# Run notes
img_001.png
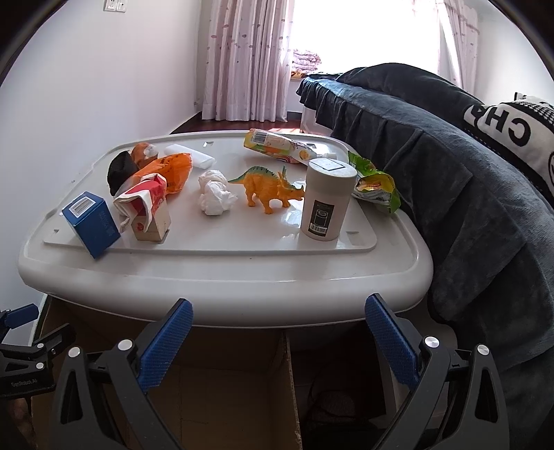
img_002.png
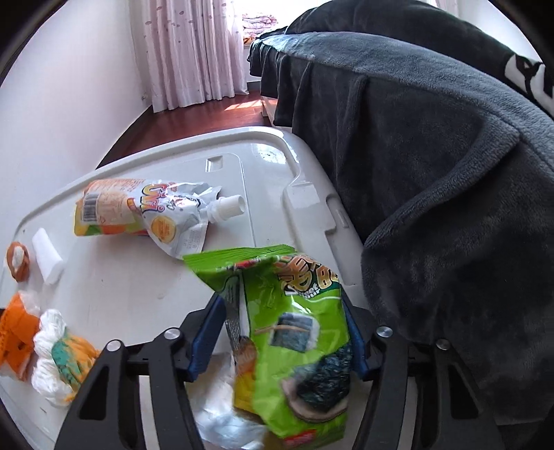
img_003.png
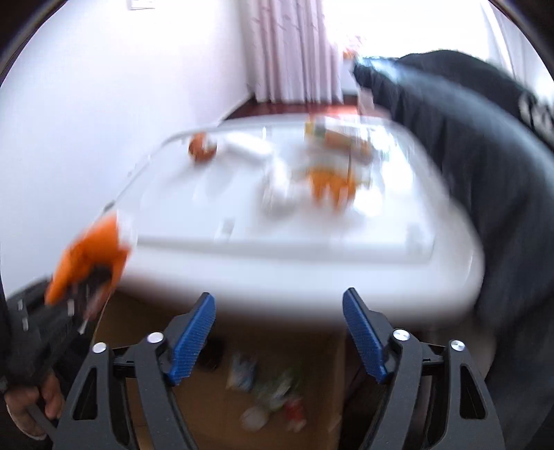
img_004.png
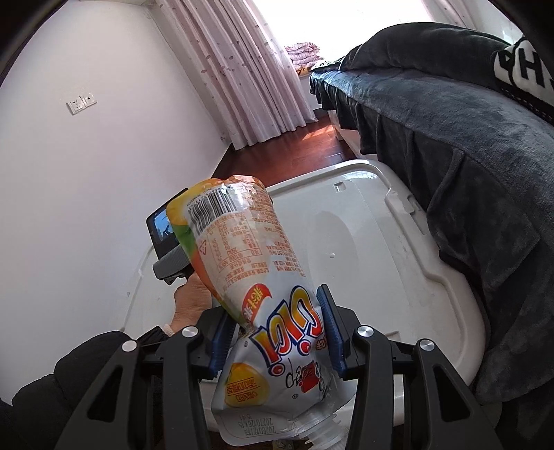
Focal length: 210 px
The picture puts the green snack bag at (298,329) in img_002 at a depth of 3.4 inches.
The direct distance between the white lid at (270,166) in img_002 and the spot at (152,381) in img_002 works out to 8.1 inches.
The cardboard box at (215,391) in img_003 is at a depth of 15.6 inches.
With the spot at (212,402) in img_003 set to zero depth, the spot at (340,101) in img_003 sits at 48.2 inches.
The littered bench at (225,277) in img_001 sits 7.3 inches from the camera.
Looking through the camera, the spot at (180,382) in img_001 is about 14.1 inches away.
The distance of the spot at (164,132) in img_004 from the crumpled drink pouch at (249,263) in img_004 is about 52.6 inches.
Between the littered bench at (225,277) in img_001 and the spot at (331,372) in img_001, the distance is 15.1 inches.
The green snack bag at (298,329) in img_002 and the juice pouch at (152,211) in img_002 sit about 5.0 inches from each other.
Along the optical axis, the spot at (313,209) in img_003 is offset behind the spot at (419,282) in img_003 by 3.2 inches.
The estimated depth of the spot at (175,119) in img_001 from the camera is 49.5 inches.
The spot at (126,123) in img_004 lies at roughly 29.0 inches from the camera.
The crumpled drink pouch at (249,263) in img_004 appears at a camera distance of 3.5 inches.
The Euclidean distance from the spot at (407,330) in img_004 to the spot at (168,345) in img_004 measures 8.4 inches.
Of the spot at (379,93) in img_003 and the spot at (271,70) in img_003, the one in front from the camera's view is the spot at (379,93) in img_003.
